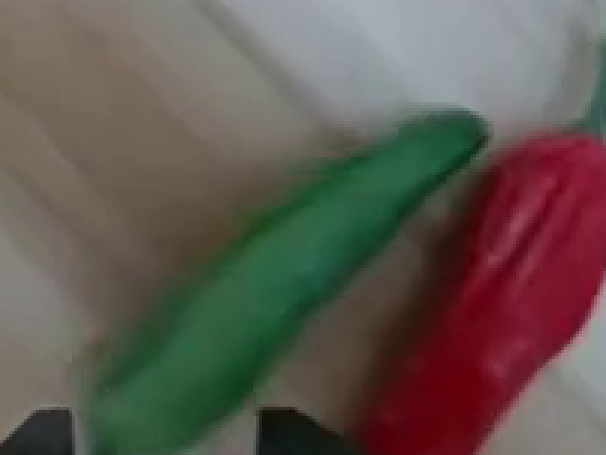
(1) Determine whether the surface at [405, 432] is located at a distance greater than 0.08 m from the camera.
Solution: Yes.
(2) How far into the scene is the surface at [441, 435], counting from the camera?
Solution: Measured from the camera, the surface at [441, 435] is 0.115 m away.
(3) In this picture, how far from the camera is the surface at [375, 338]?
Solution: In this image, the depth of the surface at [375, 338] is roughly 0.122 m.
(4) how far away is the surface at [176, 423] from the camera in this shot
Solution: In camera coordinates, the surface at [176, 423] has a depth of 0.105 m.
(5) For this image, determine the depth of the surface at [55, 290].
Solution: Seen from the camera, the surface at [55, 290] lies at a depth of 0.111 m.
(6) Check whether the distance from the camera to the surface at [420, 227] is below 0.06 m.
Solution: No.
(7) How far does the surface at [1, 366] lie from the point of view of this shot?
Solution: From the lens, the surface at [1, 366] is about 0.111 m away.
